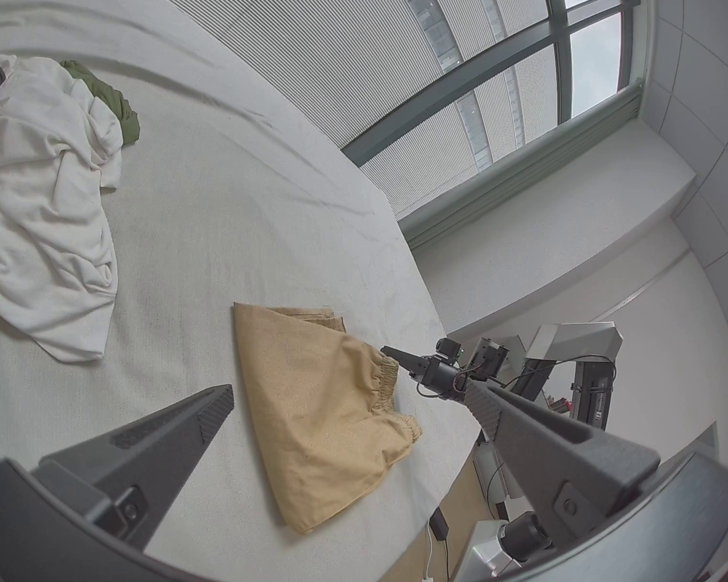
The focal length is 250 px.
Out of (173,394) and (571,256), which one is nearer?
(173,394)

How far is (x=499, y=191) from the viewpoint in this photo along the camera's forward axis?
5.624ft

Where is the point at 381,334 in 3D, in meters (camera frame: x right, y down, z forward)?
(0.041, 0.100, 0.571)

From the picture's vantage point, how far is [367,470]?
10.01 inches

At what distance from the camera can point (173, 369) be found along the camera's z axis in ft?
0.616

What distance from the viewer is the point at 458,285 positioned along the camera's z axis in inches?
77.29

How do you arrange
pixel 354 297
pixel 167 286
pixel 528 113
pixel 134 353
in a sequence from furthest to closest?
pixel 528 113 → pixel 354 297 → pixel 167 286 → pixel 134 353

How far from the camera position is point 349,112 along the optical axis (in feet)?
3.708

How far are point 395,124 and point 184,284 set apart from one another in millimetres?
1369

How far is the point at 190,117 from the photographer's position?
30.6 cm

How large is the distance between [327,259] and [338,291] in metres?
0.074

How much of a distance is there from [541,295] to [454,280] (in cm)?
76.8

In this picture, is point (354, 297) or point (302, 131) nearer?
point (354, 297)

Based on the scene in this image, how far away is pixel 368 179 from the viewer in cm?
138.8

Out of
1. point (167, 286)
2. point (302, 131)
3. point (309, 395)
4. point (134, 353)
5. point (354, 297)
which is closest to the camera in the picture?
point (134, 353)

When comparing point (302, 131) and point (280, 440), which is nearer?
point (280, 440)

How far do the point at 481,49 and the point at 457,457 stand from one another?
73.73 inches

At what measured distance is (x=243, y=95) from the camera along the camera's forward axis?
49.4cm

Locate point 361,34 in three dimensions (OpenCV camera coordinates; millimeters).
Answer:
(13, -1147, 775)

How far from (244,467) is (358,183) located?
3.716 feet

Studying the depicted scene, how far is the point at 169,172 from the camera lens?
24.9 centimetres

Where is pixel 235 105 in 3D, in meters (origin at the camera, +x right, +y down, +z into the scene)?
(-0.301, -0.438, 0.447)

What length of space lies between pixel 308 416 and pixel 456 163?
5.846 ft
